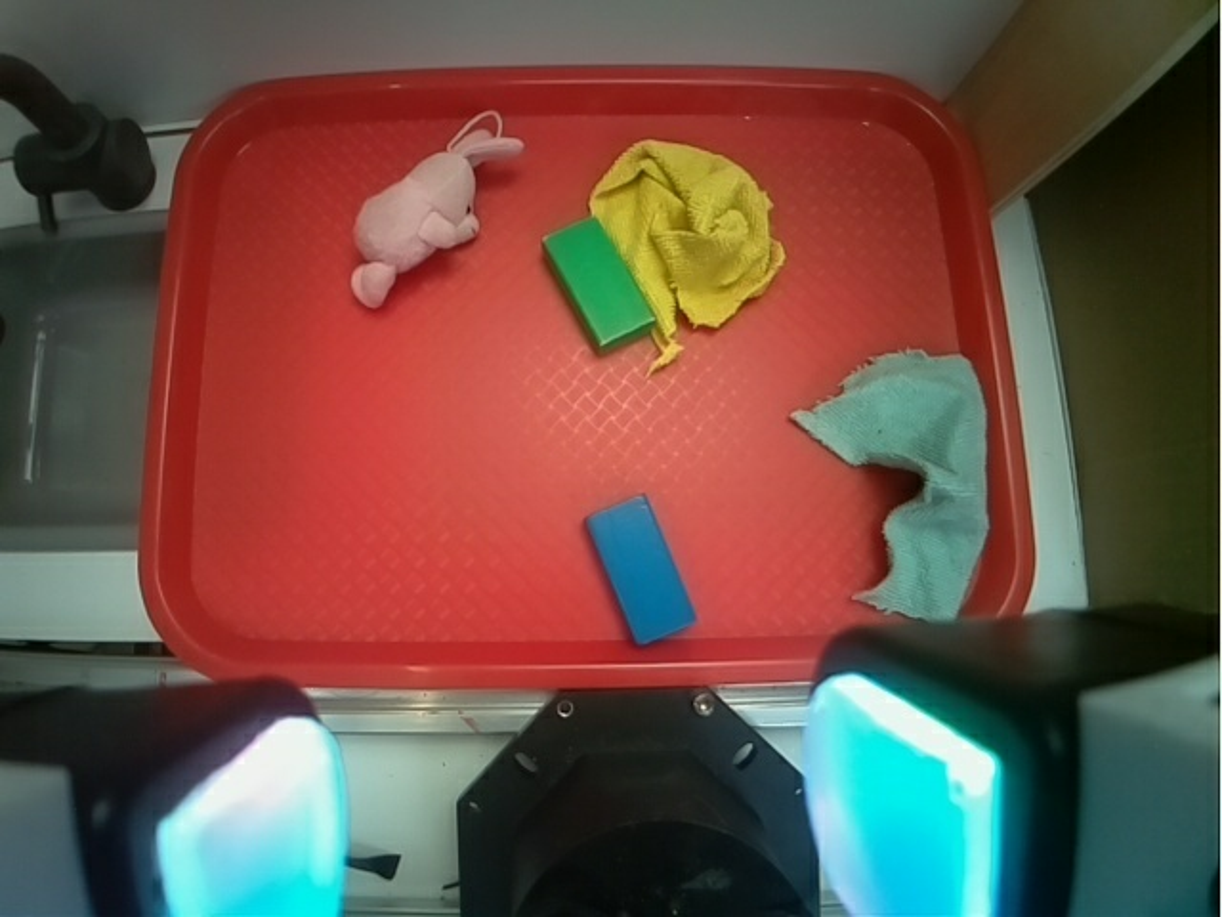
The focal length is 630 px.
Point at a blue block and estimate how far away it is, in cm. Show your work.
Position in the image: (640, 566)
Opposite edges: (614, 504), (668, 637)
Apparent size = √((668 − 614)² + (637 − 504)²) = 144 px
Actual size ≈ 6.1 cm
Distance = focal length × actual size / apparent size = 630 × 6.1 / 144 = 26.7 cm
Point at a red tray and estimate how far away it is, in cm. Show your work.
Position in the image: (384, 575)
Opposite edges: (153, 379), (1011, 379)
Apparent size = 1011 − 153 = 858 px
Actual size ≈ 40.2 cm
Distance = focal length × actual size / apparent size = 630 × 40.2 / 858 = 29.5 cm
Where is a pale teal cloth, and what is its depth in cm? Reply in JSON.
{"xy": [957, 455], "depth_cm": 27.2}
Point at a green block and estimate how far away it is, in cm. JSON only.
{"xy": [596, 285], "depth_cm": 28.8}
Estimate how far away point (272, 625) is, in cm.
28.1
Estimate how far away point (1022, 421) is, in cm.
30.5
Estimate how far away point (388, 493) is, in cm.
28.9
